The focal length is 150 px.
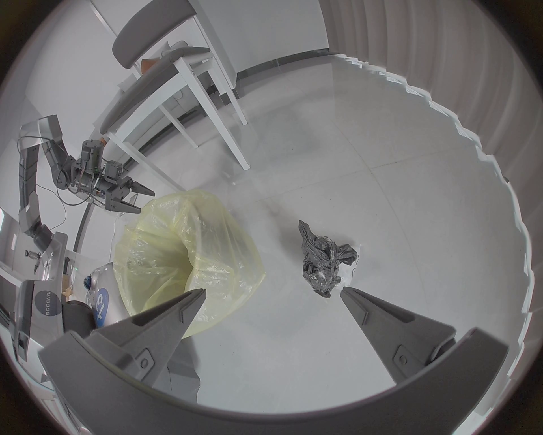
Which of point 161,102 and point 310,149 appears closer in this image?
point 161,102

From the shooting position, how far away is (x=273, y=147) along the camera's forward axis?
0.56 meters

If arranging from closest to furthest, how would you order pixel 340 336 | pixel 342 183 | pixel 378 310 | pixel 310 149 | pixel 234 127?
pixel 378 310 < pixel 340 336 < pixel 342 183 < pixel 310 149 < pixel 234 127

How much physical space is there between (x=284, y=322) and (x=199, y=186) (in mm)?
609

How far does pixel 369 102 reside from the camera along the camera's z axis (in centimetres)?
52.3

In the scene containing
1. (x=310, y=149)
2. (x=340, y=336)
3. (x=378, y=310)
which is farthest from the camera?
(x=310, y=149)

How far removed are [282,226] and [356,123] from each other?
52.6 cm

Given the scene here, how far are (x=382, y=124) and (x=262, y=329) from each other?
82.3cm

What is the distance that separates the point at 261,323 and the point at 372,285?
0.28 metres

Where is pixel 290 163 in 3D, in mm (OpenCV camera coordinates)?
(70, -193, 494)

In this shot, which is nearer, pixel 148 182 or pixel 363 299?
pixel 363 299

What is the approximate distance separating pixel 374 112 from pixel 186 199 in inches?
31.61

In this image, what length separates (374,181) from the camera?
0.37m

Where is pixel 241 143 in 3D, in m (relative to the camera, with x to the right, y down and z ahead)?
(-0.137, -0.358, 0.647)

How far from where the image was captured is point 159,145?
114.3cm

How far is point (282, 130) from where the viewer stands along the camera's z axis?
591 millimetres

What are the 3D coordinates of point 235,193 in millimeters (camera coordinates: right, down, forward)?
(-128, -91, 518)

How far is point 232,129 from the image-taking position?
74.3 cm

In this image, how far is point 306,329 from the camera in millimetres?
285

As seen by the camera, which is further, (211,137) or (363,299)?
(211,137)

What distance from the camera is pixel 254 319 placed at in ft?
1.08

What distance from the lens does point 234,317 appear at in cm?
34.5

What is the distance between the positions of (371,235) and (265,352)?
0.39 meters
